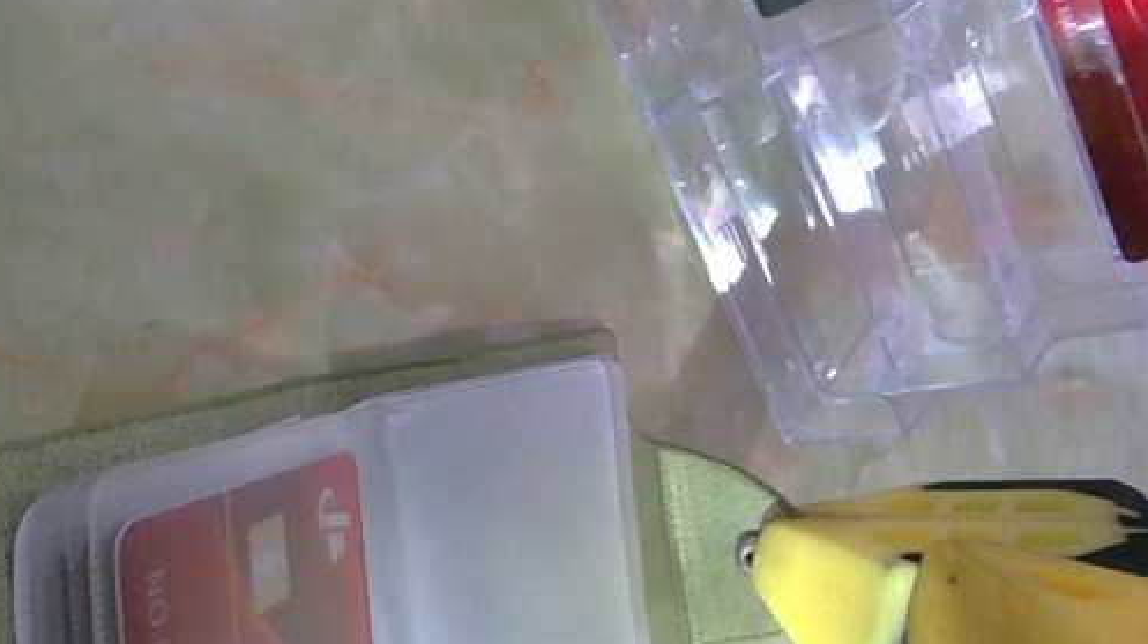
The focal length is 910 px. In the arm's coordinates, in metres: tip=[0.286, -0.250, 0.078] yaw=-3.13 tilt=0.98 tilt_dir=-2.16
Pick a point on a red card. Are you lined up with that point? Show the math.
Red card: at (252, 638)
Spot straight below the gripper: (319, 515)
Error right in the image ~ -0.010 m
Error up in the image ~ -0.013 m
Image right, in the arm's axes = (cos(yaw), sin(yaw)) = (cos(-3.13), sin(-3.13)) = (-1.000, -0.012)
Image up, in the arm's axes = (-sin(yaw), cos(yaw)) = (0.012, -1.000)
Move = error right * image right + error up * image up = -0.010 * (-1.000, -0.012) + (-0.013) * (0.012, -1.000) = (0.010, 0.013) m
New position = tip + move = (0.286, -0.250) + (0.010, 0.013) = (0.296, -0.237) m
Distance to move = sqrt(0.010**2 + 0.013**2) = 0.016 m
Lined up (within 0.02 m)? 0.016 < 0.02, so yes
